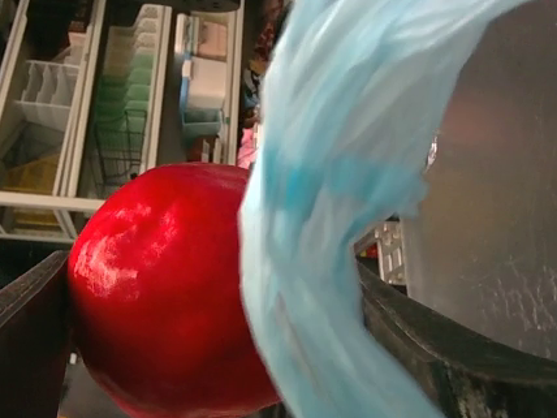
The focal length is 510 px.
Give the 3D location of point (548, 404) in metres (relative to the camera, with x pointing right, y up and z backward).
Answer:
(0.025, -0.018, -0.050)

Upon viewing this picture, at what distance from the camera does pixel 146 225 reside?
11.7 centimetres

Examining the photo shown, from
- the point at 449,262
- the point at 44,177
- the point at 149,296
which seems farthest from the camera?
the point at 44,177

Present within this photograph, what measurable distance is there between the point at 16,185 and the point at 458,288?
208.0cm

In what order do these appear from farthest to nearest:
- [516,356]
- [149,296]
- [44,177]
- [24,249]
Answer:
1. [24,249]
2. [44,177]
3. [149,296]
4. [516,356]

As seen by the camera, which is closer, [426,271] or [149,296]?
[149,296]

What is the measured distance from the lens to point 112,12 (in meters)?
2.533

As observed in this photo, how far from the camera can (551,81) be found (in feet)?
1.397

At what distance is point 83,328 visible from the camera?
116mm

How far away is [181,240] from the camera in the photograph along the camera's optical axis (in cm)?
11.4

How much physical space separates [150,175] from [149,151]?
210.1cm

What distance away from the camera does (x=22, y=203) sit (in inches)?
76.36

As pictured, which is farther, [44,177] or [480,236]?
[44,177]

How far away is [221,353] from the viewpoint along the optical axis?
11.1 cm

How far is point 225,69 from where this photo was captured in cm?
240.1

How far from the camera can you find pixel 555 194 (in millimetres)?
413

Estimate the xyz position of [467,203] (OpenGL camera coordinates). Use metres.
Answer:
(0.188, 0.006, -0.532)

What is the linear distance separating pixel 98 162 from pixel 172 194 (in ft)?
7.486

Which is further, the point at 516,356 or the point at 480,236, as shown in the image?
the point at 480,236

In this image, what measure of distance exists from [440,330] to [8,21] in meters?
2.892

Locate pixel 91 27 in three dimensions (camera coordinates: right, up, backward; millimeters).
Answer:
(-913, 886, -2389)

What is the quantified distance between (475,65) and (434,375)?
0.523 metres

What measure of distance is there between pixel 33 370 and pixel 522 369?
8.9 centimetres
